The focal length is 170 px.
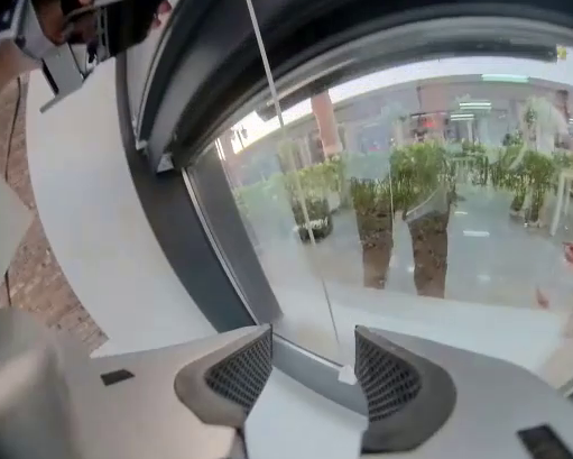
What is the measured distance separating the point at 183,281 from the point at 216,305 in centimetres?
12.4

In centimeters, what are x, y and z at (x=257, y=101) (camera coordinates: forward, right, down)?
(18.5, -4.0, -15.6)

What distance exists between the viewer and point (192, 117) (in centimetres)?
18.3

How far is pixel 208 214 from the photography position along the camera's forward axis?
0.446m

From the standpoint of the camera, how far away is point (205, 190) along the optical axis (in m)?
0.409

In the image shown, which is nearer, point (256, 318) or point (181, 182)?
point (181, 182)

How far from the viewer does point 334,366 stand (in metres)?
0.333

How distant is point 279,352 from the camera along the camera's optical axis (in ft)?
1.466

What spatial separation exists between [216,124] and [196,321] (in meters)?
0.514

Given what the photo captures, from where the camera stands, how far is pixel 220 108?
0.596ft

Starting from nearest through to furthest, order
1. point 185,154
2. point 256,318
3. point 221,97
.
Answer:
point 221,97, point 185,154, point 256,318

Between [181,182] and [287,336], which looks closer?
[181,182]

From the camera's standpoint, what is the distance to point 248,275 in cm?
47.2

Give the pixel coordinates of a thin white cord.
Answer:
(297, 183)

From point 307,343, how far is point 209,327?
0.313 meters

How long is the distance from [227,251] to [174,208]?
17.9 cm

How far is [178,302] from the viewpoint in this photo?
1.403ft

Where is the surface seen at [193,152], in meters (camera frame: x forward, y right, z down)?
(0.301, -0.180, -0.148)
